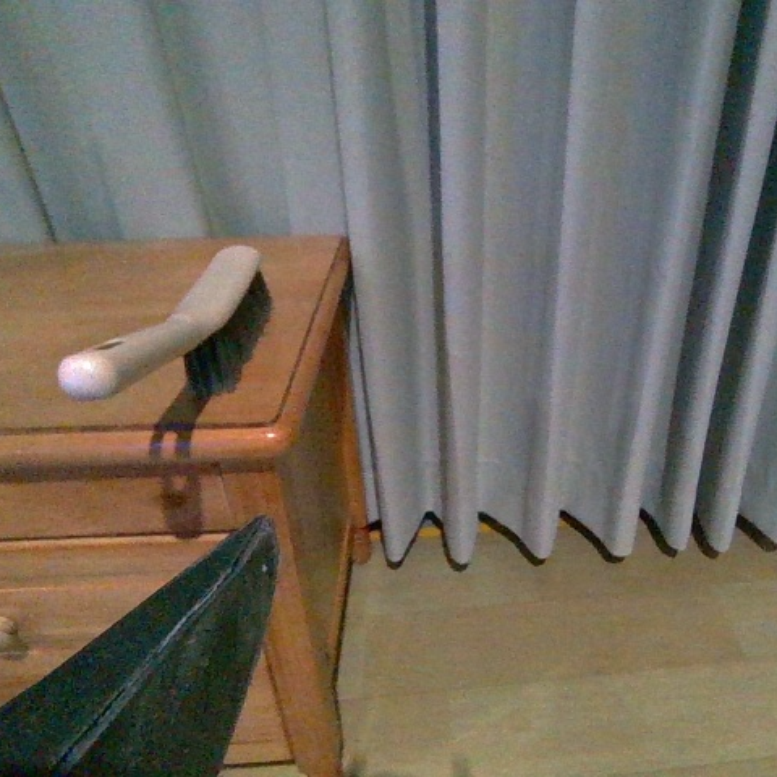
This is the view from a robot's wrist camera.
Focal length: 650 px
Relative to the gripper, is the brush near (214, 327) on the left?
Answer: Yes.
Is the gripper going to be short of the brush near (214, 327) even after moving 200 mm in the direction it points?
Answer: Yes.
